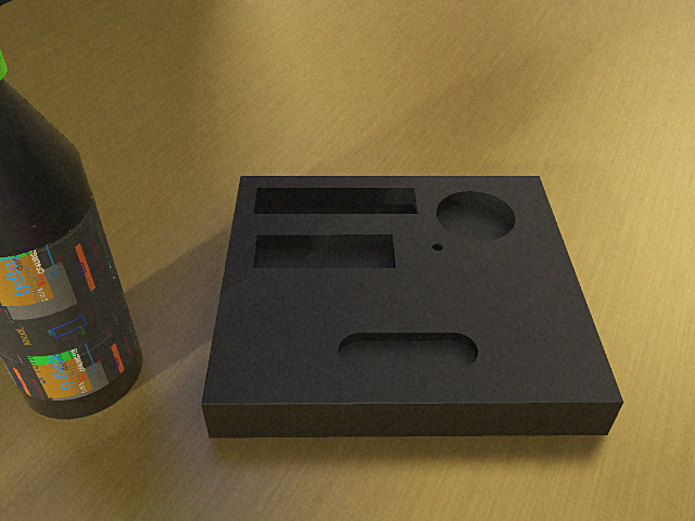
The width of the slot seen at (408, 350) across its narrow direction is 21 millimetres.
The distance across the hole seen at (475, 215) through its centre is 45 millimetres.
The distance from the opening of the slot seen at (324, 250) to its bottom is 10 millimetres.
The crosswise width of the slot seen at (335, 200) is 25 millimetres.
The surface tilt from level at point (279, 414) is 90 deg.
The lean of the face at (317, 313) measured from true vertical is 90 deg.
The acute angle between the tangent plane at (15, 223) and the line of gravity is 0 deg.
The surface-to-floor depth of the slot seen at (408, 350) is 6 millimetres.
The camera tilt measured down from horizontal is 43 deg.
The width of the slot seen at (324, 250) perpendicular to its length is 27 millimetres.
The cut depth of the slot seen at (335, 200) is 15 millimetres.
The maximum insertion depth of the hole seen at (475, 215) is 10 millimetres.
